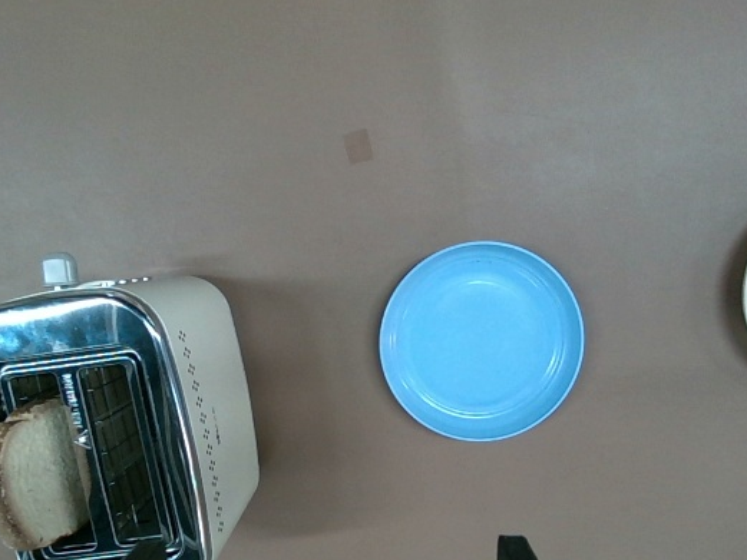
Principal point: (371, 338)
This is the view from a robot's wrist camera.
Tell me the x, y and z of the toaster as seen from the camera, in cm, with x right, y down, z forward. (-16.4, 1.0, 39.1)
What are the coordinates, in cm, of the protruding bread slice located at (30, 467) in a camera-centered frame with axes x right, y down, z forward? (-23.7, 9.0, 38.3)
